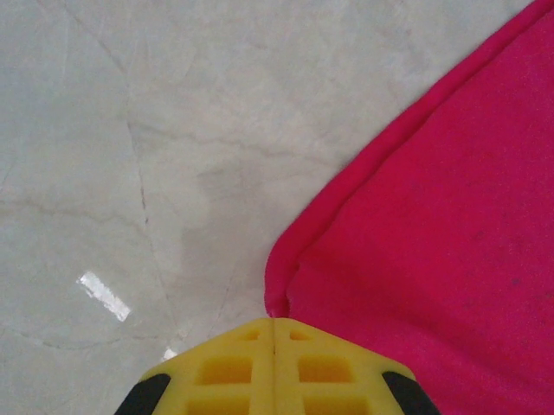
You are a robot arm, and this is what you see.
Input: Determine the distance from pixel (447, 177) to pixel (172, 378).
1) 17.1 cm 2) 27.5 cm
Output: 1) 17.1 cm
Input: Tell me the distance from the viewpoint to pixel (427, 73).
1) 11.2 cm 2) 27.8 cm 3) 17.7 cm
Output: 3) 17.7 cm
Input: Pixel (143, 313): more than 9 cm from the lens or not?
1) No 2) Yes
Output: 2) Yes
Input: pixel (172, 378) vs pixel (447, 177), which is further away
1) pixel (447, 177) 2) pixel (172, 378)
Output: 1) pixel (447, 177)
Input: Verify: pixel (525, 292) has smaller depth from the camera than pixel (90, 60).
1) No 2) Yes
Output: 1) No
